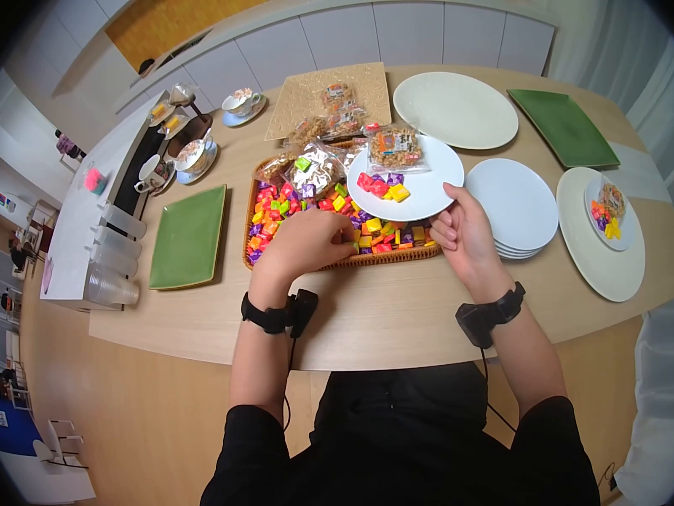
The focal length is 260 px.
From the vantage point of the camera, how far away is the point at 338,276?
443mm

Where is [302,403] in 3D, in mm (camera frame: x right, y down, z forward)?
(-161, 682, 1032)

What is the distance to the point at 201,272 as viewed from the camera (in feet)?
1.586

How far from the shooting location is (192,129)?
72.0 centimetres

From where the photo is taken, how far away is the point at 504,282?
0.279 m

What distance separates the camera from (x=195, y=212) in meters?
0.542

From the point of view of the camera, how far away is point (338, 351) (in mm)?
395

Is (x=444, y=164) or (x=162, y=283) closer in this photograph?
(x=444, y=164)

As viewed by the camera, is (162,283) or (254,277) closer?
(254,277)

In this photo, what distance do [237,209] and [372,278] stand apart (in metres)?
0.339

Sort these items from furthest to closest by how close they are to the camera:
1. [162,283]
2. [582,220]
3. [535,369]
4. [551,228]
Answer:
1. [162,283]
2. [582,220]
3. [551,228]
4. [535,369]

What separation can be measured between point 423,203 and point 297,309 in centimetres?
22.4

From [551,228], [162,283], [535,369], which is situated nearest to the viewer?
[535,369]

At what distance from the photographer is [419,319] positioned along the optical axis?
38.4cm

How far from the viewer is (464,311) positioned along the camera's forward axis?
29.8 centimetres

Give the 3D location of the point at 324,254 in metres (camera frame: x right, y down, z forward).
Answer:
(-0.016, 0.002, 0.336)

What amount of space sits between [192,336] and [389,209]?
0.471 metres

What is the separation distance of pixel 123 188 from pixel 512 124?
3.455 feet

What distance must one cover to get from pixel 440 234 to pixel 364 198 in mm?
117

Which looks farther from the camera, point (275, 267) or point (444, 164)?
point (444, 164)

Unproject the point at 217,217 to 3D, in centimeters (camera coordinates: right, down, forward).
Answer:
(-26.0, -8.0, 52.1)

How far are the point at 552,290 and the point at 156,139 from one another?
1.141 meters

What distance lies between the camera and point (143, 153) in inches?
24.48
